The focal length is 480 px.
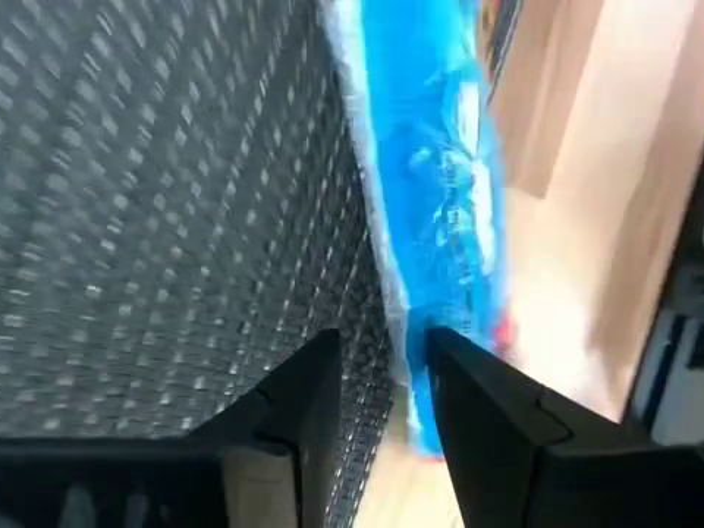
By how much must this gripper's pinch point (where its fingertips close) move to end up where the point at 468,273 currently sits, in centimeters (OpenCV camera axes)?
(2.0, -1.8, 0.7)

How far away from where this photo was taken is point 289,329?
122mm

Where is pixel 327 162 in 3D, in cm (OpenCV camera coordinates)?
(-0.6, -2.6, 12.0)

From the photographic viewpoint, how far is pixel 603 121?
0.479ft

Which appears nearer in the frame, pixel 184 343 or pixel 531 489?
pixel 531 489

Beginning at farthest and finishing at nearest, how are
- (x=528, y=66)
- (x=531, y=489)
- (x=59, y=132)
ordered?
1. (x=528, y=66)
2. (x=59, y=132)
3. (x=531, y=489)

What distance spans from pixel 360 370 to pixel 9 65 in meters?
0.107

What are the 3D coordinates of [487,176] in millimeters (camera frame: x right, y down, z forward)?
(32, -21, 115)

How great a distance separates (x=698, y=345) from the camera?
0.539ft

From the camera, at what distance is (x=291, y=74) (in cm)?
11.6

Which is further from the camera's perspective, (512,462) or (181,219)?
(181,219)

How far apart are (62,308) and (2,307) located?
12 millimetres

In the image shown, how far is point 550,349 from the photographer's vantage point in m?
0.149

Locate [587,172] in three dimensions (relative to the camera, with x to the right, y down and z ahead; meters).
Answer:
(0.072, -0.028, 0.146)

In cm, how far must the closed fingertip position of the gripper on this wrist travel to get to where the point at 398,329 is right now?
1.5

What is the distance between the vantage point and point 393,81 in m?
0.111

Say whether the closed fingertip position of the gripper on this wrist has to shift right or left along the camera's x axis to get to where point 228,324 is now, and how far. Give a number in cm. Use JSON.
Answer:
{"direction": "left", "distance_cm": 3.9}

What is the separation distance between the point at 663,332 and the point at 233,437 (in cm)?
16.0

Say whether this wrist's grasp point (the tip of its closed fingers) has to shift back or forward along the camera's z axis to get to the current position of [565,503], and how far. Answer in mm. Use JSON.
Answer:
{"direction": "back", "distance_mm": 57}

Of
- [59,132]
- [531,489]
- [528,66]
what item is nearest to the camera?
[531,489]

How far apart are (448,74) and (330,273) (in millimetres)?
56

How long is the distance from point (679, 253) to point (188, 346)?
0.525ft

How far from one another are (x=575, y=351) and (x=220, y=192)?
119mm

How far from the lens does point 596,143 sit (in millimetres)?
146

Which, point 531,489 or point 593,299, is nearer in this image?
point 531,489

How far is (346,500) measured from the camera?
13.2 cm

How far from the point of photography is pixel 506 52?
133mm
